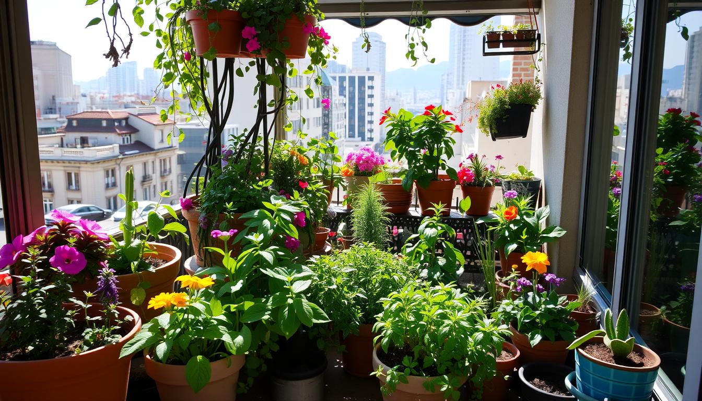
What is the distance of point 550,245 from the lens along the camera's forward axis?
3.06 m

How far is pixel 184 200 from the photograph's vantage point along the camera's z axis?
7.84 feet

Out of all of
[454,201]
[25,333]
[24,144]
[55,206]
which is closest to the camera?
[25,333]

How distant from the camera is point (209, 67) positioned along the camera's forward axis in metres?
3.26

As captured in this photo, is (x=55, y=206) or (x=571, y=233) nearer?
(x=55, y=206)

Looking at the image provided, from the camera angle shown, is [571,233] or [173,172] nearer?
[571,233]

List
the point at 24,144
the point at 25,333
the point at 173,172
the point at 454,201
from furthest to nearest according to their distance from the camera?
the point at 454,201
the point at 173,172
the point at 24,144
the point at 25,333

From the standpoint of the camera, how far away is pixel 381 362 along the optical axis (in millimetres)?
1929

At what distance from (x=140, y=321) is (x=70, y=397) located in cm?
33

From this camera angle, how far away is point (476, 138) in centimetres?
635

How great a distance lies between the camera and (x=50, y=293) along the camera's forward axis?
1699 millimetres

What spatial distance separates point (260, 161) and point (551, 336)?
1525 mm

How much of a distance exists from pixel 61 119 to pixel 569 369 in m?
2.45

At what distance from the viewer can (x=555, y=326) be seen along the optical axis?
2.23 meters

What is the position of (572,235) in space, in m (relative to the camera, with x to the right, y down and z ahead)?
(1.21, 0.19, 2.86)

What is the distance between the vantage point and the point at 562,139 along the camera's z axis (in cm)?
290

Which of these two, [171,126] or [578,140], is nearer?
[578,140]

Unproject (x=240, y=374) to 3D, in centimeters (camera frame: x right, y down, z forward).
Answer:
(-50, 78, 234)

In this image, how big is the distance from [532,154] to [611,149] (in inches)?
65.6

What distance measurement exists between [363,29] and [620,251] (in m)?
2.10

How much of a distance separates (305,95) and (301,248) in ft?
4.33

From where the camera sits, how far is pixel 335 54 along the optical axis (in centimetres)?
299

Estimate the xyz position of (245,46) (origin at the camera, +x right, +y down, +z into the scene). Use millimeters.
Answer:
(-459, -673, 2283)
